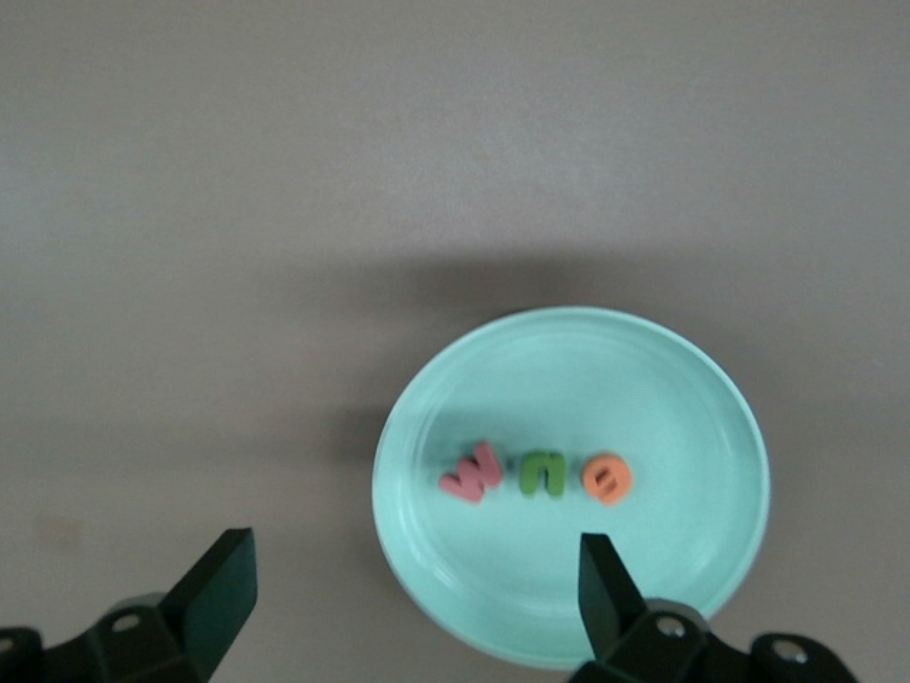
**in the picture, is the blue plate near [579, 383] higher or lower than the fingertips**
higher

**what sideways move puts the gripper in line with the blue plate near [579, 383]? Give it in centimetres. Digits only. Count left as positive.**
-7.4

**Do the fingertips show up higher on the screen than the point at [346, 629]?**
yes

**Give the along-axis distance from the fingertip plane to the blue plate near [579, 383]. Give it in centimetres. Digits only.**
12.3

